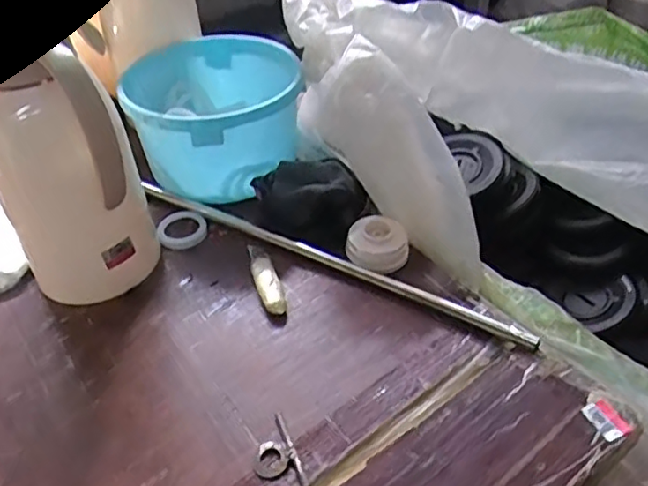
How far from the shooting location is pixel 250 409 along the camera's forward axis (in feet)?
1.770

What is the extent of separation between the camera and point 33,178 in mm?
562

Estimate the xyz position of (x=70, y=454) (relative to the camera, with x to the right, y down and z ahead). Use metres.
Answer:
(-0.214, 0.179, 0.511)

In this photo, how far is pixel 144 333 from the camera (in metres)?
0.614

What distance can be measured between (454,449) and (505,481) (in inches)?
1.83

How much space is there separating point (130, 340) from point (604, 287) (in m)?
0.704

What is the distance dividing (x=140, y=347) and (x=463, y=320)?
32.6cm

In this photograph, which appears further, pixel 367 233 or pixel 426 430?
pixel 367 233

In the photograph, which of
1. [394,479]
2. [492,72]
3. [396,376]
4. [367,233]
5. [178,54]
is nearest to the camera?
[394,479]

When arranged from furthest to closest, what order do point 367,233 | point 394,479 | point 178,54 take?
point 178,54 > point 367,233 > point 394,479

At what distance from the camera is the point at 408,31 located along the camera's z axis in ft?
2.556

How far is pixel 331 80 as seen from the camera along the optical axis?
0.655 metres

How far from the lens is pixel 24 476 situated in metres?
0.499

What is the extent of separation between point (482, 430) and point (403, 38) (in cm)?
50.4

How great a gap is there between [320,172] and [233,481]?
0.359m

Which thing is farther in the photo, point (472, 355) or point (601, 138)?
point (601, 138)

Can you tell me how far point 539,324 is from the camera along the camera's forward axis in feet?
2.174

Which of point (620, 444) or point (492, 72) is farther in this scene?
point (492, 72)

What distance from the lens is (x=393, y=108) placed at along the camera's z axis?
65.3 cm

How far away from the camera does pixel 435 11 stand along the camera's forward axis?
0.778 m

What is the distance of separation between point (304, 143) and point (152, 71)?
221 mm

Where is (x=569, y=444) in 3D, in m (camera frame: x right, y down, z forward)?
(0.209, 0.172, 0.515)

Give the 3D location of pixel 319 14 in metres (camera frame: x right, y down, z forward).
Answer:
(-0.005, -0.270, 0.716)
